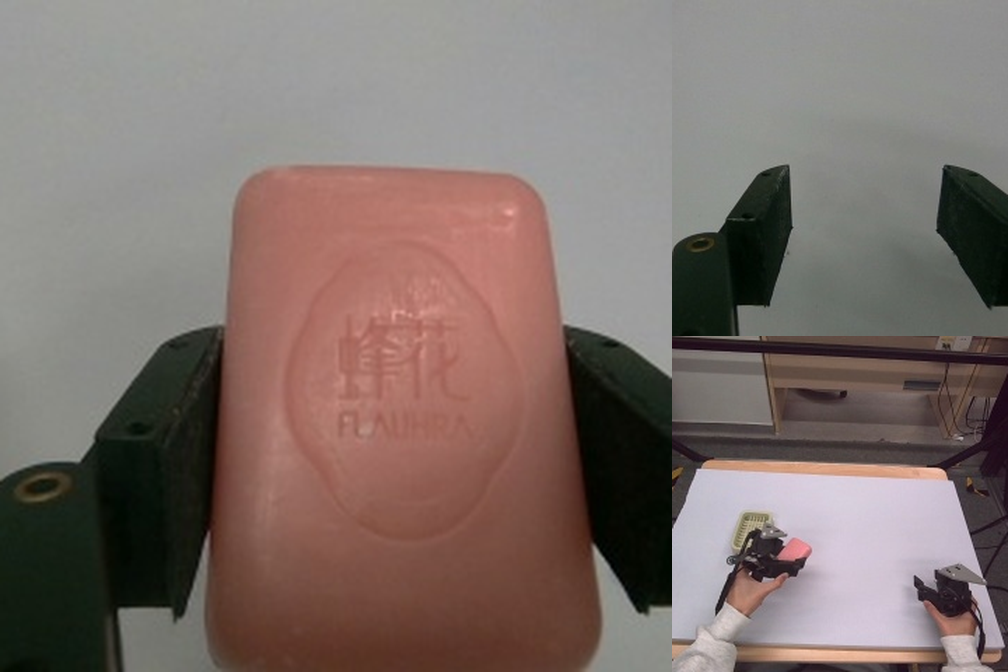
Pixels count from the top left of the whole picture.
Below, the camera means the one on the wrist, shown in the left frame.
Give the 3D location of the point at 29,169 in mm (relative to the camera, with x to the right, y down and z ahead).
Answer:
(-107, -58, 209)

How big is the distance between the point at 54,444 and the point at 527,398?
139 millimetres

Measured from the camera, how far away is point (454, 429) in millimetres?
80

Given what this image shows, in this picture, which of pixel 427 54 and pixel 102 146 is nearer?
pixel 102 146

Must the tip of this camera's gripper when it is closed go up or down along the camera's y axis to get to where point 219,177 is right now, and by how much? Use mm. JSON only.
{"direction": "up", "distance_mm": 65}

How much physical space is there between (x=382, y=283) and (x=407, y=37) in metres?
0.219

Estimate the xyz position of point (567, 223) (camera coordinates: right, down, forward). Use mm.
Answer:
(87, -43, 232)

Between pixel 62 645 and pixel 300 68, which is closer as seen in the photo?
pixel 62 645

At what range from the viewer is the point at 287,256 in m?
0.087

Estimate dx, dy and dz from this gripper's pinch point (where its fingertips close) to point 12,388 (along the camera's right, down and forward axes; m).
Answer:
(-0.102, 0.008, 0.062)

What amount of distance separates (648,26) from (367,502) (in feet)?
1.018

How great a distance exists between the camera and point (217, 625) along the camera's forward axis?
7.5cm

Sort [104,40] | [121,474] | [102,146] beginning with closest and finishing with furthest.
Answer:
[121,474] < [102,146] < [104,40]

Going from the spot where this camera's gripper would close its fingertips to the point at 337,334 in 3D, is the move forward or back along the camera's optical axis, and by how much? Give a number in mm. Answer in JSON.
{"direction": "back", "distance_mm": 30}

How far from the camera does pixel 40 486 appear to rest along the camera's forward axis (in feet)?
0.217

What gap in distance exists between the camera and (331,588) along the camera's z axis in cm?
7.4

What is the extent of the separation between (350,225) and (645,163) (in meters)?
0.212

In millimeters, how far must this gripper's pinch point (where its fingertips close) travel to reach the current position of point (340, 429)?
35

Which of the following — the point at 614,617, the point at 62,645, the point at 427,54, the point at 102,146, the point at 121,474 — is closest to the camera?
the point at 62,645

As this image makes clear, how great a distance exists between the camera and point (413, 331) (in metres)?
0.084

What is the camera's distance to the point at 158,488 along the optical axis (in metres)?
0.068

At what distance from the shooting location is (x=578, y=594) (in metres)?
0.077

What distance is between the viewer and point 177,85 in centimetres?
23.6

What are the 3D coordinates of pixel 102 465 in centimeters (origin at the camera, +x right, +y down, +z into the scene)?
(-2.6, 1.5, 6.7)

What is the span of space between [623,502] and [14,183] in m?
0.209

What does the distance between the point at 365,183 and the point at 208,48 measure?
190mm

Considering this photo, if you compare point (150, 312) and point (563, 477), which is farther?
point (150, 312)
